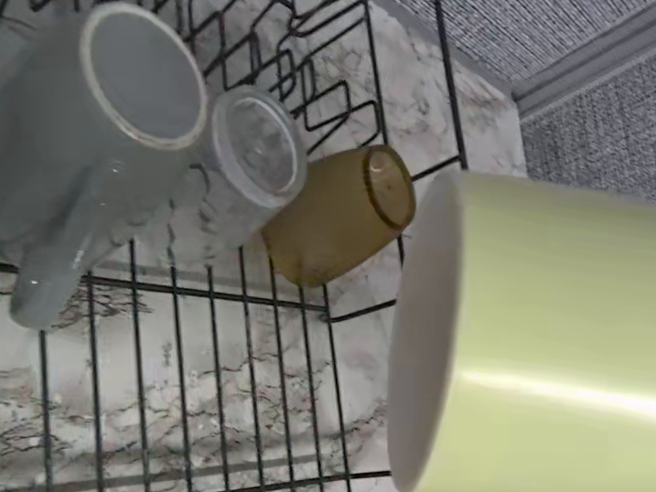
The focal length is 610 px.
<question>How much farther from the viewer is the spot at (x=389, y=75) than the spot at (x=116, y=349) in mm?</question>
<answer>297 mm</answer>
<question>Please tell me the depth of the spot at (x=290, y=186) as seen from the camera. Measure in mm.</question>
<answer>317 mm</answer>
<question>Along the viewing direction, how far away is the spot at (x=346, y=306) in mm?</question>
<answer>480 mm</answer>
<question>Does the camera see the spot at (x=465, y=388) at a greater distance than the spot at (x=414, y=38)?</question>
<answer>no</answer>
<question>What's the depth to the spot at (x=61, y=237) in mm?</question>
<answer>229 mm</answer>
